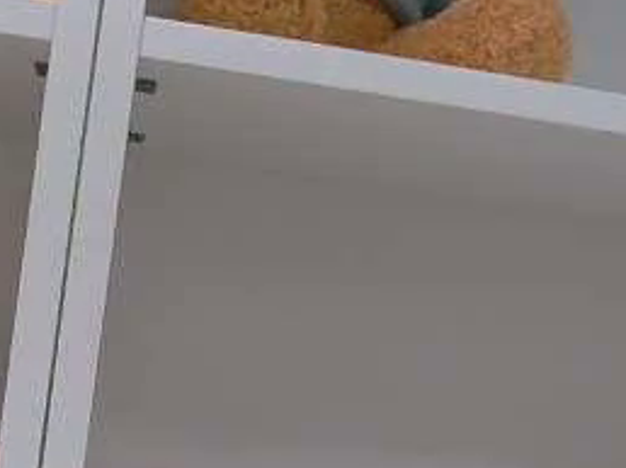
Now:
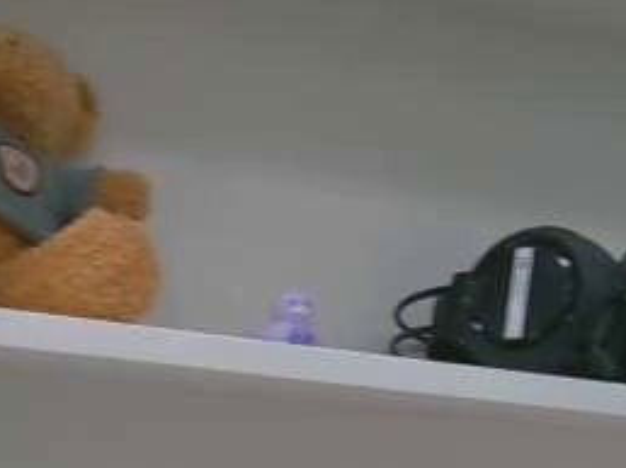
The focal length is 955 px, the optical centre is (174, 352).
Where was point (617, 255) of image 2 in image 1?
out of view
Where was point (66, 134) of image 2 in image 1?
out of view
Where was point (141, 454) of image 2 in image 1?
[473, 276]
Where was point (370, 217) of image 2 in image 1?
out of view
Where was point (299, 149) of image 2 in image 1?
out of view
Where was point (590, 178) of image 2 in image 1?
out of view
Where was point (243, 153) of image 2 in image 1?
out of view
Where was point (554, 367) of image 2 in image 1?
out of view
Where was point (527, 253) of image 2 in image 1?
out of view
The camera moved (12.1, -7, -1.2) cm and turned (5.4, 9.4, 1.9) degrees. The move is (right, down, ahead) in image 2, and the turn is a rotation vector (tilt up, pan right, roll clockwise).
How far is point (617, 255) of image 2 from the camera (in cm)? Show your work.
Match in image 1: out of view, so can't triangulate
Depth ~ 81.8 cm
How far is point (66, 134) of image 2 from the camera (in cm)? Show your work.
Match in image 1: out of view, so can't triangulate
Depth ~ 64.6 cm
